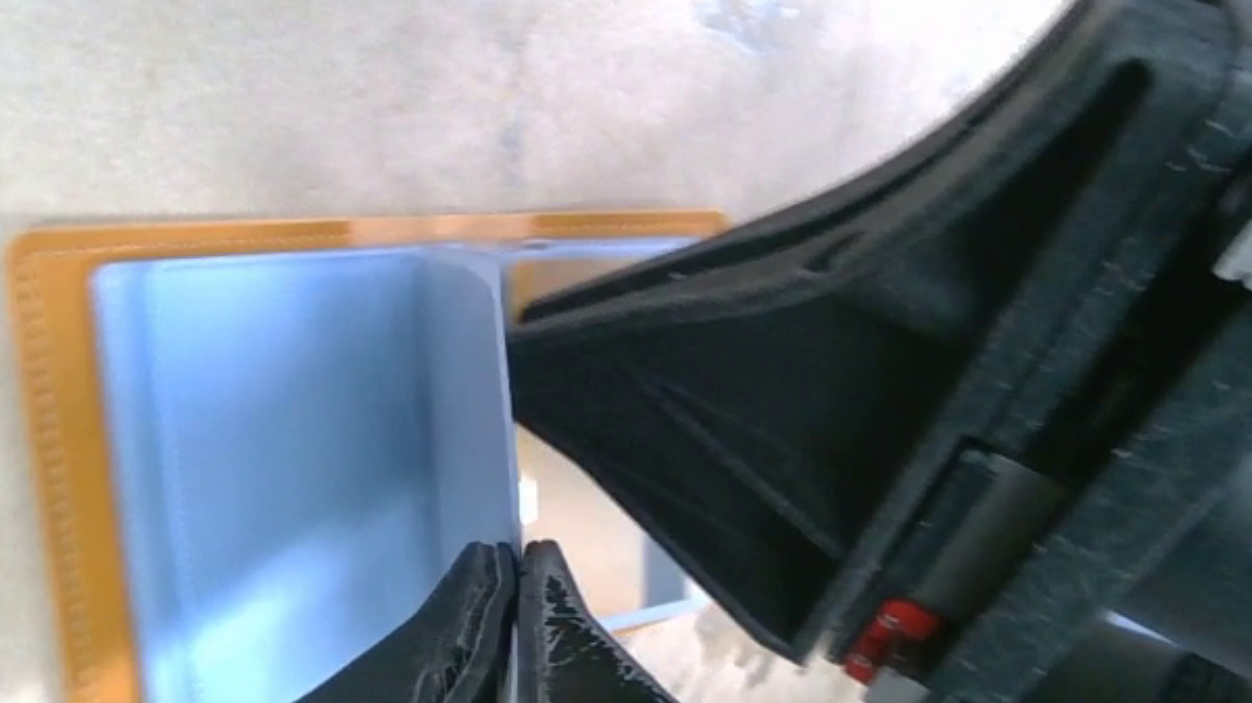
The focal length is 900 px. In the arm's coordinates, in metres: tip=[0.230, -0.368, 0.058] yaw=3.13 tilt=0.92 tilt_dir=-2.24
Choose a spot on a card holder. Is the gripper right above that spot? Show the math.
Card holder: pixel (266, 370)
Spot straight below the gripper: (384, 506)
Error right in the image ≈ -0.023 m
Error up in the image ≈ 0.030 m
Image right, in the arm's axes = (cos(yaw), sin(yaw)) = (cos(3.13), sin(3.13)) = (-1.000, 0.012)
Image up, in the arm's axes = (-sin(yaw), cos(yaw)) = (-0.012, -1.000)
Move = error right × image right + error up × image up = -0.023 × (-1.000, 0.012) + 0.030 × (-0.012, -1.000) = (0.023, -0.030) m
New position = tip + move = (0.230, -0.368) + (0.023, -0.030) = (0.253, -0.398) m
Distance to move = √(0.023² + (-0.030)²) = 0.038 m
Lined up (within 0.02 m)? 0.038 ≥ 0.02, so no
